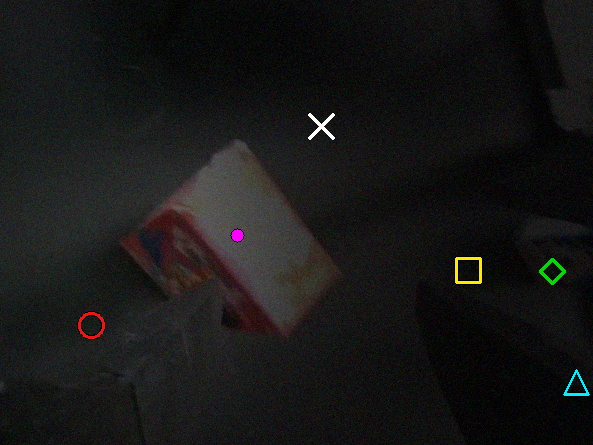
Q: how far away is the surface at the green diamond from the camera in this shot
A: About 18.3 inches.
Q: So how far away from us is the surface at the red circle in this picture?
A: About 9.0 inches.
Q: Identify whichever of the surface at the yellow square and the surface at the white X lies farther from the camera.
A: The surface at the yellow square.
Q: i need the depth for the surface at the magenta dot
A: About 6.2 inches.
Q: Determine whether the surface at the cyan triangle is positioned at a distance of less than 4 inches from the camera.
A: Yes.
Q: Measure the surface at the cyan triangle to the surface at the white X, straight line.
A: About 12.1 inches.
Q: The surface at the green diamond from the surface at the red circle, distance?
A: About 18.8 inches.
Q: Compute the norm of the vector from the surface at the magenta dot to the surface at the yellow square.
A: About 13.6 inches.
